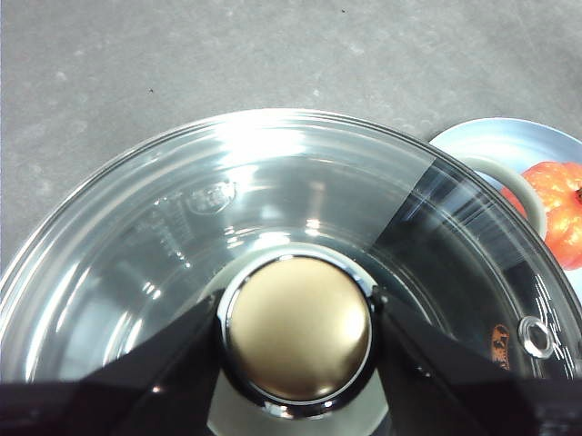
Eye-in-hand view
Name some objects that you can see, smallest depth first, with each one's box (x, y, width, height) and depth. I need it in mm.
- orange pumpkin: [501, 162, 81, 108], 295 mm
- light blue plate: [430, 118, 152, 184], 375 mm

